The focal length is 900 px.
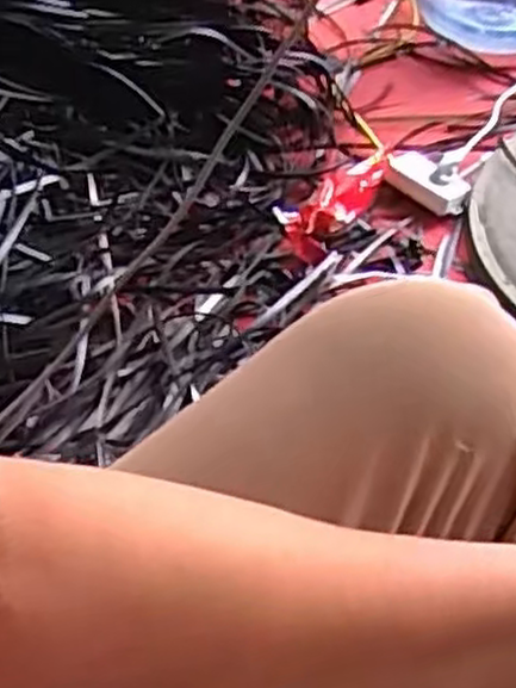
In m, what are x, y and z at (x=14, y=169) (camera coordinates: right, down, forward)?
(-0.294, -0.212, 1.118)

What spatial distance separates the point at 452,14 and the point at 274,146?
1.467 feet

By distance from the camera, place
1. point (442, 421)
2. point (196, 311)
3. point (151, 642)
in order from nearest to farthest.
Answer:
1. point (151, 642)
2. point (442, 421)
3. point (196, 311)

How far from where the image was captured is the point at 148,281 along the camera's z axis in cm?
105.2

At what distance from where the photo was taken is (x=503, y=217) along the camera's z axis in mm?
1079

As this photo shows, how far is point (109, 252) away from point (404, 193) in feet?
1.244

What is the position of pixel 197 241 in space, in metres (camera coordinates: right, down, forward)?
(-0.071, -0.122, 1.072)

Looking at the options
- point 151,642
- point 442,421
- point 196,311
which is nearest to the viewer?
point 151,642

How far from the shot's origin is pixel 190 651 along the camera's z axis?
0.297 metres

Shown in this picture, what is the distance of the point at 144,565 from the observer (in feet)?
0.980

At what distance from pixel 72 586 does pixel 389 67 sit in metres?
1.169

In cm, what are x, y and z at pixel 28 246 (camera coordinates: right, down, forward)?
(-26.8, -11.5, 107.7)

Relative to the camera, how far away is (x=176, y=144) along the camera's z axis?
1.167 metres

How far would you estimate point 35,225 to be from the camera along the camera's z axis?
3.589 ft

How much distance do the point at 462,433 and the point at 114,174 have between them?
2.786 ft

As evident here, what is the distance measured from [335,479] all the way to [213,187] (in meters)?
0.752

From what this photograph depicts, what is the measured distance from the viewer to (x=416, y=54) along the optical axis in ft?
4.385

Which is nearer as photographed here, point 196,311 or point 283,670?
point 283,670

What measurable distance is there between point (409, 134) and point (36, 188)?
50.2cm

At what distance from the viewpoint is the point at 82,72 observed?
1201mm

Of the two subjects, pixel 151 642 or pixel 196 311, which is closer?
pixel 151 642

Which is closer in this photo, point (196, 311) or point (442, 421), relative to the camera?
point (442, 421)

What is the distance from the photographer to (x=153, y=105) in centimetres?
119.9
